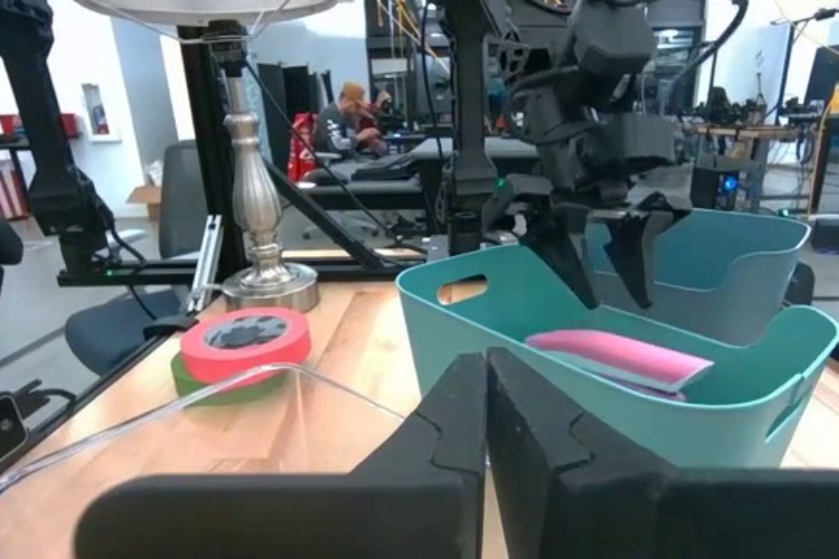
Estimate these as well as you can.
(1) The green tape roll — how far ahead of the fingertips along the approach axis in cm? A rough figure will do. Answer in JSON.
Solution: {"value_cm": 30}
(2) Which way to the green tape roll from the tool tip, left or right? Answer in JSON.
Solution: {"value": "left"}
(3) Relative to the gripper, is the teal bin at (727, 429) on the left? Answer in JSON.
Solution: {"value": false}
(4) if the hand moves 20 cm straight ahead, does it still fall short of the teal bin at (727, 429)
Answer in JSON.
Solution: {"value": false}
